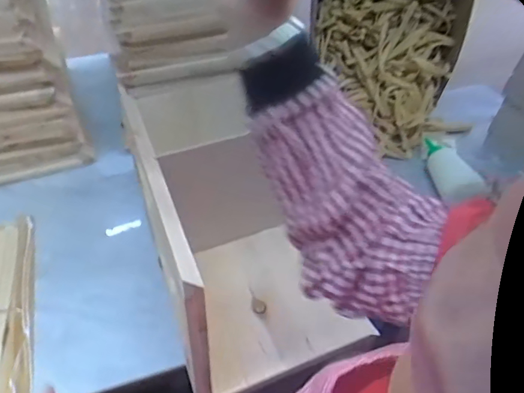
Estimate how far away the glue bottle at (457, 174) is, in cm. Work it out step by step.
Endpoints: (426, 137), (483, 195)
Real span: about 13.8 cm
Span in pixels = sqrt((483 - 426)^2 + (195 - 137)^2) = 81 px
Focal length: about 470 px
Depth = focal length * real span / span in pixels = 470 * 13.8 / 81 = 80.1 cm
